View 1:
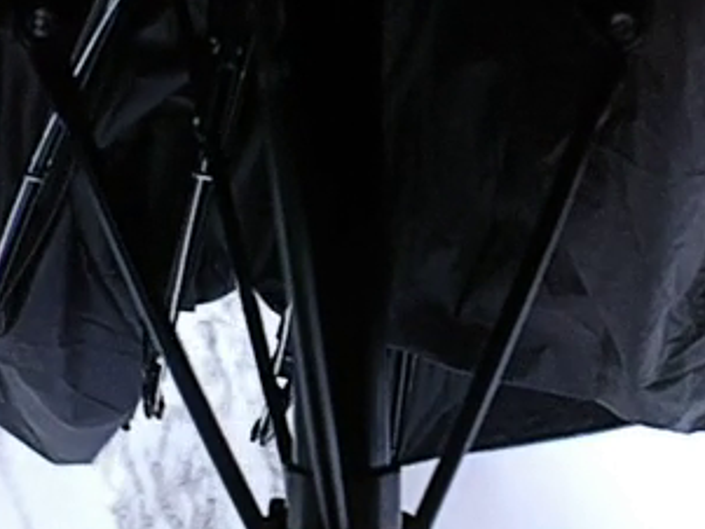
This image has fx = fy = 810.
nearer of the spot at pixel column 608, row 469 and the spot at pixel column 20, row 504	spot at pixel column 20, row 504
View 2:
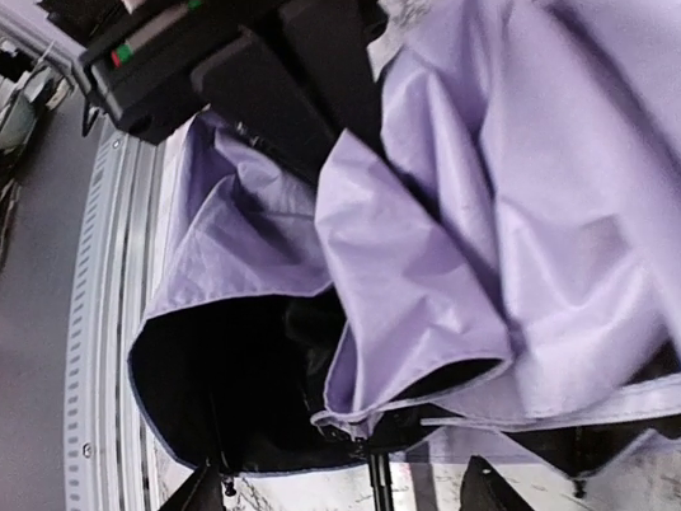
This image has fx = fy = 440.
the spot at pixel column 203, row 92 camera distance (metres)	0.10
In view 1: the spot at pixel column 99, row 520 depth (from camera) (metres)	0.52
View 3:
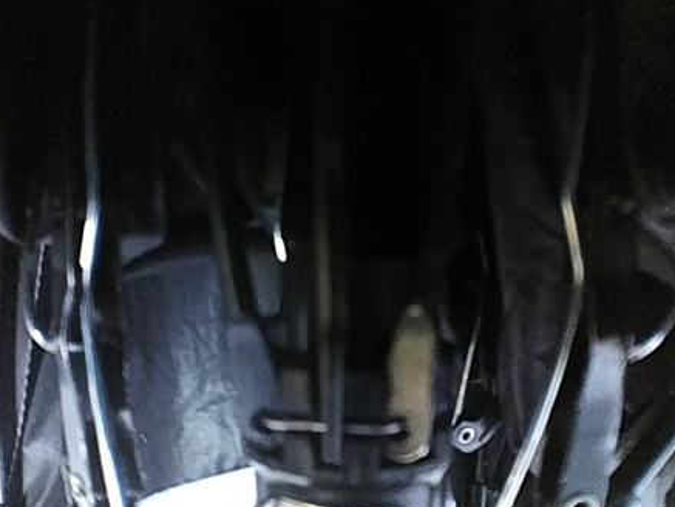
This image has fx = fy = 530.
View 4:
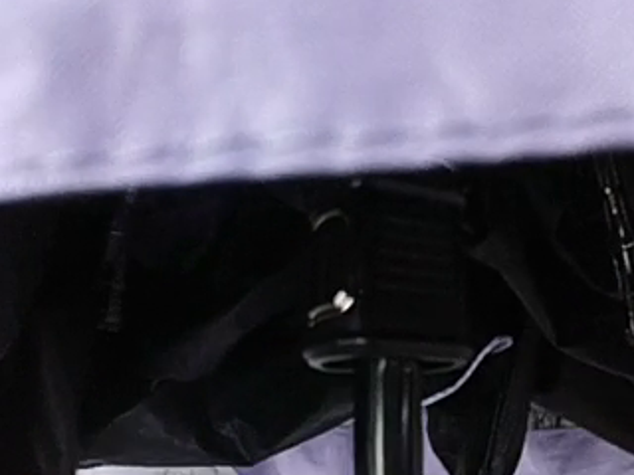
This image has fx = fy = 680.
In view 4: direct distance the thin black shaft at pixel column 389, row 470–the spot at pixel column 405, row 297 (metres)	0.02
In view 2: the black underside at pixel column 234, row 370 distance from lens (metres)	0.13
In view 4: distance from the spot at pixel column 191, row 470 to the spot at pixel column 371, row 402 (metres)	0.21
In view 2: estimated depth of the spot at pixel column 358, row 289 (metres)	0.08
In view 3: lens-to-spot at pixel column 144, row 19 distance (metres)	0.08
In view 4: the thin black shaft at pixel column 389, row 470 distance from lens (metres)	0.07
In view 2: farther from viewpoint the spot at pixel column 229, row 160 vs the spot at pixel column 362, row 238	spot at pixel column 229, row 160
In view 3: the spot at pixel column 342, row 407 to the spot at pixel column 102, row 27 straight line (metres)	0.07
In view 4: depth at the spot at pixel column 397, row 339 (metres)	0.07
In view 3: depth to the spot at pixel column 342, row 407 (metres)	0.07
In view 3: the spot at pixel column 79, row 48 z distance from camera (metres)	0.08
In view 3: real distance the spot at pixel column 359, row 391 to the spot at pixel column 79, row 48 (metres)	0.07
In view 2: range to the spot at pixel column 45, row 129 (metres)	0.61
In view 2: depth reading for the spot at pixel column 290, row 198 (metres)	0.14
